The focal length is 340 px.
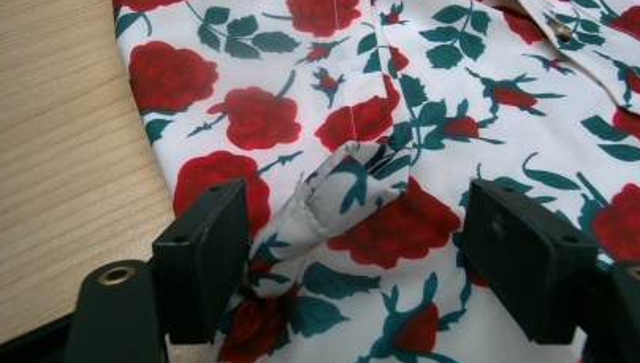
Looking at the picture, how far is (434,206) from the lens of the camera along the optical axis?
0.313 feet

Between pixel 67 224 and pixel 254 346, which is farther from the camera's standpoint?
pixel 67 224

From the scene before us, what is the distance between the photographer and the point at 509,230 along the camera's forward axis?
0.075 meters

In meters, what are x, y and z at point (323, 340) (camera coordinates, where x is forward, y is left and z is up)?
(0.081, -0.001, -0.038)

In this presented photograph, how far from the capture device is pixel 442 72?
13.1 cm

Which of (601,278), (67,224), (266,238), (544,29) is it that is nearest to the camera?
(601,278)

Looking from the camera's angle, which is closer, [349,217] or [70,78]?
[349,217]

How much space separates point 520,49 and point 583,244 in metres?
0.109

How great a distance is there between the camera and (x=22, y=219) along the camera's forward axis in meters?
0.112

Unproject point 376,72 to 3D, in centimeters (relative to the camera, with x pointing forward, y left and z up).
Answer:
(12.3, -2.0, 3.9)

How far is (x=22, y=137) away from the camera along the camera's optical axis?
12.9 cm

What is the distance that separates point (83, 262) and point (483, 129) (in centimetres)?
13.5

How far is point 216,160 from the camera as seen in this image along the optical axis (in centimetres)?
10.3

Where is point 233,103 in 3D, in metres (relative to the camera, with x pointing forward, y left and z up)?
(0.119, 0.030, 0.027)

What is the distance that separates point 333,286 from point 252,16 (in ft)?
0.383

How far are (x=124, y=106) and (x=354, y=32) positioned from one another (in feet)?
0.317

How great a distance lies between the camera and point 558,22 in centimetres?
14.6

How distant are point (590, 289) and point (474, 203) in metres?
0.031

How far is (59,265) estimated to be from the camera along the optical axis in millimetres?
104

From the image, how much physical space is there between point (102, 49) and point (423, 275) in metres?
0.163

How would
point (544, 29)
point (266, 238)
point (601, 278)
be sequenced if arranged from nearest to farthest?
point (601, 278) → point (266, 238) → point (544, 29)

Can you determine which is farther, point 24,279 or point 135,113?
point 135,113

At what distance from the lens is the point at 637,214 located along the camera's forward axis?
9.8cm
